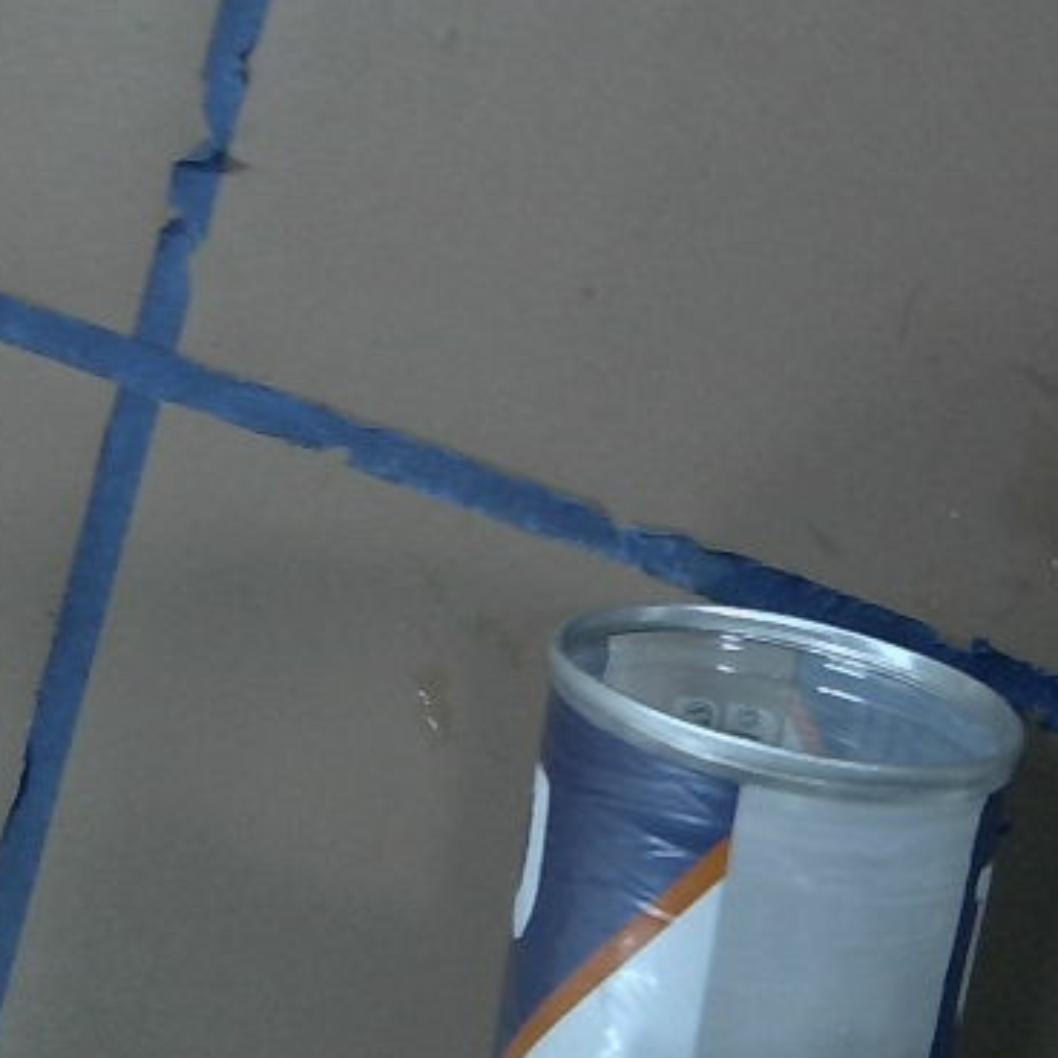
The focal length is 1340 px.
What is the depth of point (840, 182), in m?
0.241
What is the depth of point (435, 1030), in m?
0.277
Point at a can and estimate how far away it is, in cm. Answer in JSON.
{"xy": [760, 932], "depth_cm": 18.6}
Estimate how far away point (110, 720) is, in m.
0.285
